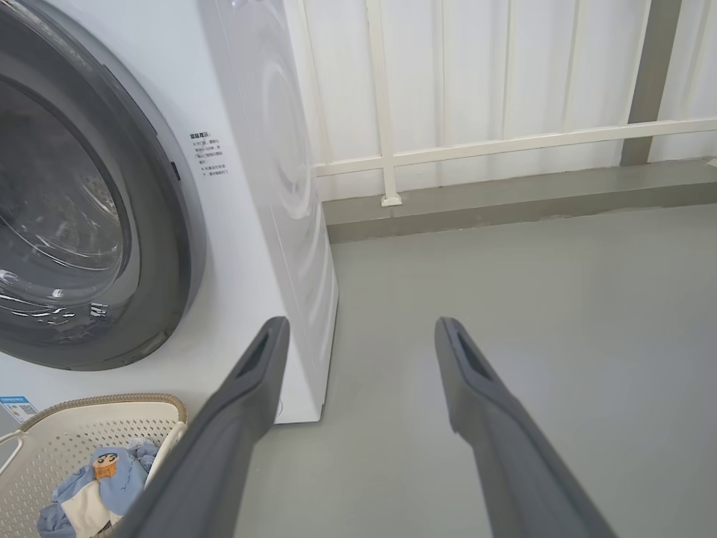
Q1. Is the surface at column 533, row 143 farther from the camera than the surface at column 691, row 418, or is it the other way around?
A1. The surface at column 533, row 143.

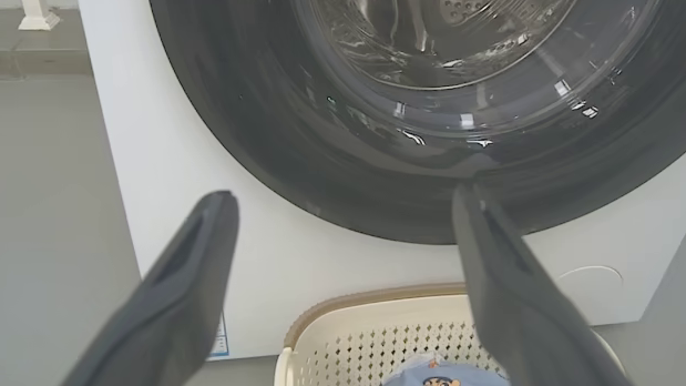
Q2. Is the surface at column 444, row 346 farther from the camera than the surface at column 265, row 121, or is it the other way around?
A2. The surface at column 444, row 346.

